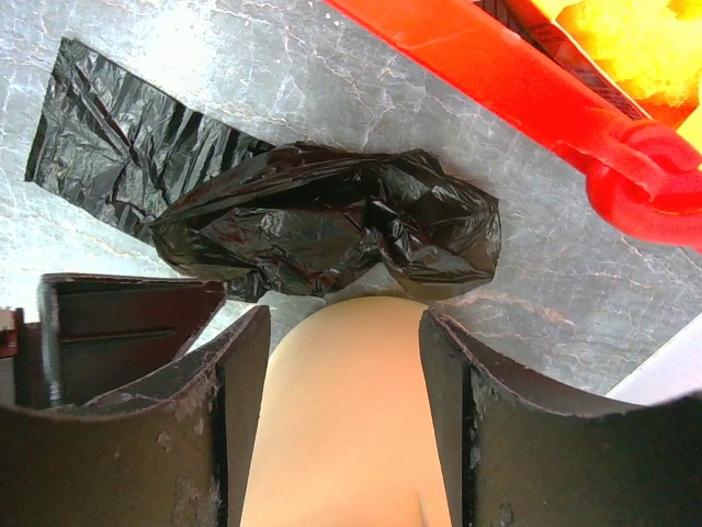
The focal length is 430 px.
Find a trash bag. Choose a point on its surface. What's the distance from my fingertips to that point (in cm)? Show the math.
Where the fingertips would meet: at (343, 316), depth ≈ 14.9 cm
Trash bag: at (301, 219), depth ≈ 27.9 cm
Ahead = object depth − fingertip depth = 27.9 − 14.9 = 13.0 cm
Right of the fingertips ≈ -2.9 cm
Down from the fingertips ≈ -4.7 cm
Distance = √(ahead² + right² + down²) = √(13.0² + (-2.9)² + (-4.7)²) = 14.1 cm
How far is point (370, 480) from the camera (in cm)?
17.8
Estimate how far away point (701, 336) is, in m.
0.385
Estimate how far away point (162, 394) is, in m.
0.077
